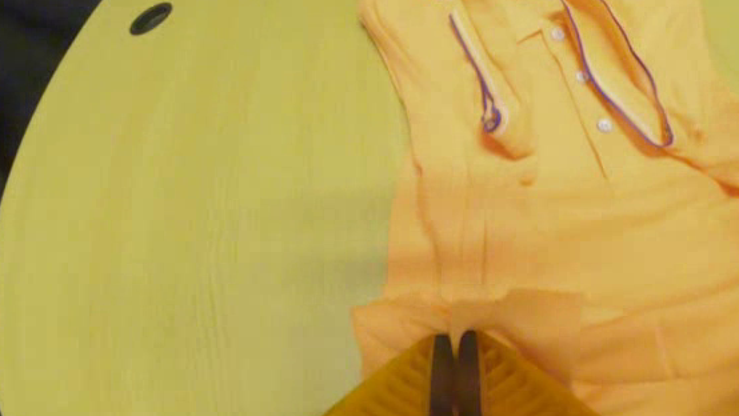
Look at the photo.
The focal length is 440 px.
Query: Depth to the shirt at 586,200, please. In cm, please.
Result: 21.5 centimetres
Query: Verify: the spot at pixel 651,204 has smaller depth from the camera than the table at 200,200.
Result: yes
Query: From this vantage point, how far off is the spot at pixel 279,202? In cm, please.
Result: 26.5 centimetres
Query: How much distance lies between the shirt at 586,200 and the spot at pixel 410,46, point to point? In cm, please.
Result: 17.2 centimetres
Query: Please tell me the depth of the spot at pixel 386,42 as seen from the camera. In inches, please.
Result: 11.6 inches
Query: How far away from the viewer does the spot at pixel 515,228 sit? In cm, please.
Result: 21.7 centimetres
